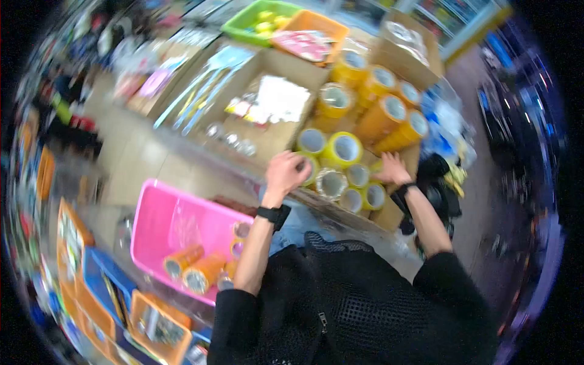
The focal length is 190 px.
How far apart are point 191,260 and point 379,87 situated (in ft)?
3.098

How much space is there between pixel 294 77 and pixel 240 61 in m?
0.236

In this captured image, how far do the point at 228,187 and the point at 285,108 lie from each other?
76.9cm

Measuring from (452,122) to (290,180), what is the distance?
57.7cm

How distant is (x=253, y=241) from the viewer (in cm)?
38.7

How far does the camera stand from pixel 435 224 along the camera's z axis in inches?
11.24

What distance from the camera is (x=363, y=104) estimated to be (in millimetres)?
537

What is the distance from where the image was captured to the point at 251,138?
0.654 metres

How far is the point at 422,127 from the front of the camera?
0.432 m

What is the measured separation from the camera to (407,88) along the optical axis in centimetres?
43.0

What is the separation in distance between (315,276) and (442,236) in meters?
0.279

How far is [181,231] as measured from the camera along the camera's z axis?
2.850 feet

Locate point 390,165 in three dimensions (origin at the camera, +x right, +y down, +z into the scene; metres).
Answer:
(0.291, -0.046, 0.454)

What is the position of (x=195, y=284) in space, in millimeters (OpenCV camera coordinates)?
(-315, 364, 546)

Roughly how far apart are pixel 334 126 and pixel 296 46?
0.351 meters

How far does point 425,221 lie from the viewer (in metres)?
0.299

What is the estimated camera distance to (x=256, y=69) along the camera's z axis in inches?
25.18

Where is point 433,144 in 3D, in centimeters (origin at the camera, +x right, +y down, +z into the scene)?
(48.3, -12.0, 45.7)
